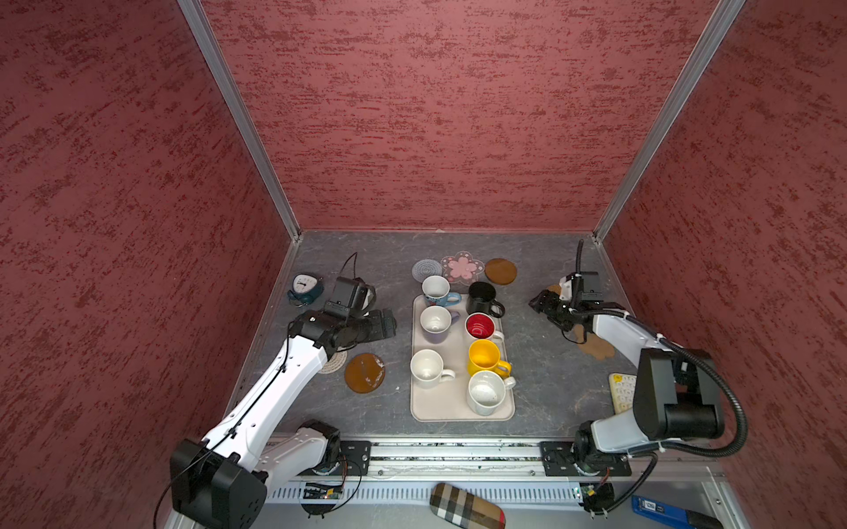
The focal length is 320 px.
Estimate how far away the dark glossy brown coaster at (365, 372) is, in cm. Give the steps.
Edge pixels: (365, 352), (365, 393)
Actual size ~ 10.9 cm
Size in pixels = 393 - 352 = 41 px
Distance from the camera = focal length * actual size / size in pixels = 320 * 10.9 / 41 = 85.1 cm
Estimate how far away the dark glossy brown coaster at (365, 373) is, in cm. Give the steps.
Edge pixels: (344, 373), (386, 373)
Actual size ~ 11.9 cm
Size in pixels = 386 - 344 = 42 px
Distance from the camera = focal length * actual size / size in pixels = 320 * 11.9 / 42 = 90.7 cm
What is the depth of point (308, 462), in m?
0.608
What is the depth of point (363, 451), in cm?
76.4
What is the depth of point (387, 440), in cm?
112.5
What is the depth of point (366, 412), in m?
0.830
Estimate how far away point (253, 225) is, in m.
1.003
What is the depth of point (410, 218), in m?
1.230
